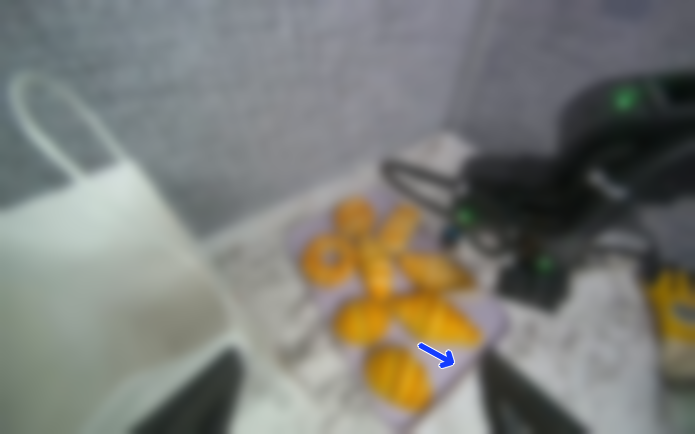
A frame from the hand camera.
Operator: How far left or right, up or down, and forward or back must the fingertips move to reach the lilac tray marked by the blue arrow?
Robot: Right: 14.9 cm, down: 26.7 cm and forward: 18.4 cm
